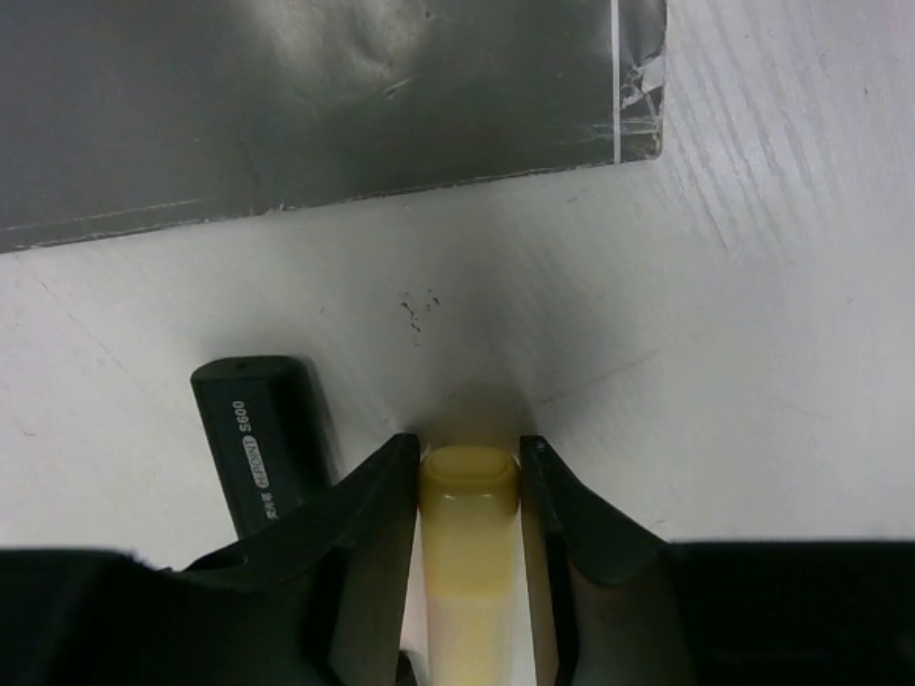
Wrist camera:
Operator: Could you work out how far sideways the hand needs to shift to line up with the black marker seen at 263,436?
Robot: Left: 0.045 meters
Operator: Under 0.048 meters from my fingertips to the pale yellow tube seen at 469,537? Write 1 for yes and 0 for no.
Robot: 1
